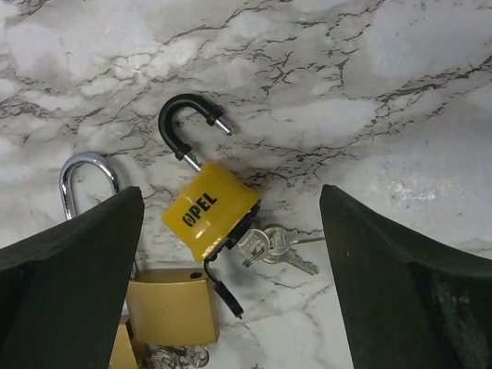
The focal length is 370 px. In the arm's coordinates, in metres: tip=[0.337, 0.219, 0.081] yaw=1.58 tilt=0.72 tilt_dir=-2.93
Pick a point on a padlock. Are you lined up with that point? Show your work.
Padlock: at (211, 215)
Going straight down, the gripper lands at: (254, 163)
Gap right in the image: about -0.019 m
Gap up in the image: about -0.023 m
Image right, in the arm's axes = (cos(yaw), sin(yaw)) = (cos(1.58), sin(1.58)) = (-0.009, 1.000)
Image up, in the arm's axes = (-sin(yaw), cos(yaw)) = (-1.000, -0.009)
Move = gap right * image right + gap up * image up = -0.019 * (-0.009, 1.000) + (-0.023) * (-1.000, -0.009) = (0.023, -0.019) m
New position = tip + move = (0.337, 0.219) + (0.023, -0.019) = (0.360, 0.200) m
Length of the move = sqrt(0.023^2 + (-0.019)^2) = 0.030 m
Lined up (within 0.02 m)? 0.030 >= 0.02, so no
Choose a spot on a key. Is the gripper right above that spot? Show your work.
Key: at (254, 243)
Going straight down, the gripper lands at: (254, 163)
Gap right in the image: about 0.002 m
Gap up in the image: about -0.044 m
Image right, in the arm's axes = (cos(yaw), sin(yaw)) = (cos(1.58), sin(1.58)) = (-0.009, 1.000)
Image up, in the arm's axes = (-sin(yaw), cos(yaw)) = (-1.000, -0.009)
Move = gap right * image right + gap up * image up = 0.002 * (-0.009, 1.000) + (-0.044) * (-1.000, -0.009) = (0.044, 0.002) m
New position = tip + move = (0.337, 0.219) + (0.044, 0.002) = (0.381, 0.221) m
Length of the move = sqrt(0.044^2 + 0.002^2) = 0.044 m
Lined up (within 0.02 m)? 0.044 >= 0.02, so no
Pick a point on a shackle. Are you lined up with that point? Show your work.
Shackle: at (199, 103)
Going straight down, the gripper lands at: (254, 163)
Gap right in the image: about -0.030 m
Gap up in the image: about 0.035 m
Image right, in the arm's axes = (cos(yaw), sin(yaw)) = (cos(1.58), sin(1.58)) = (-0.009, 1.000)
Image up, in the arm's axes = (-sin(yaw), cos(yaw)) = (-1.000, -0.009)
Move = gap right * image right + gap up * image up = -0.030 * (-0.009, 1.000) + 0.035 * (-1.000, -0.009) = (-0.035, -0.030) m
New position = tip + move = (0.337, 0.219) + (-0.035, -0.030) = (0.302, 0.189) m
Length of the move = sqrt((-0.035)^2 + (-0.030)^2) = 0.046 m
Lined up (within 0.02 m)? 0.046 >= 0.02, so no
